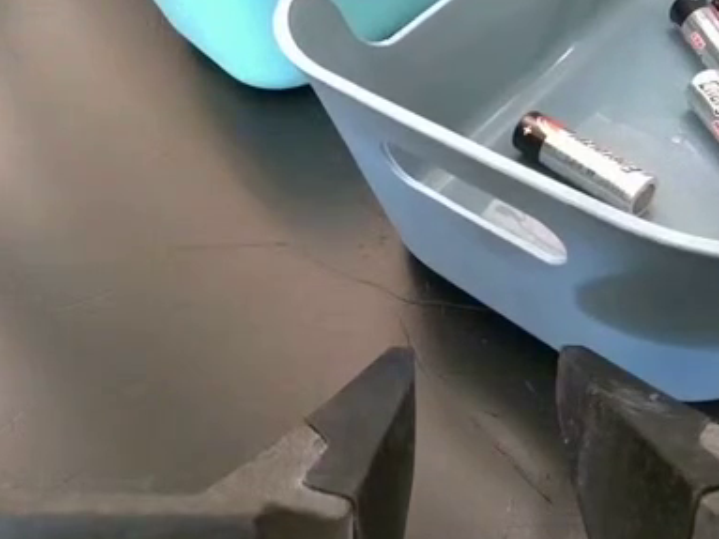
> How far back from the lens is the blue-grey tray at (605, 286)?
Its depth is about 10.4 cm.
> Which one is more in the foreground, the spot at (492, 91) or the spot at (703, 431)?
Should be the spot at (703, 431).
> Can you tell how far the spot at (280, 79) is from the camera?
Looks like 25.7 cm.
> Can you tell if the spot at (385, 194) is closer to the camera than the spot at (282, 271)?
Yes
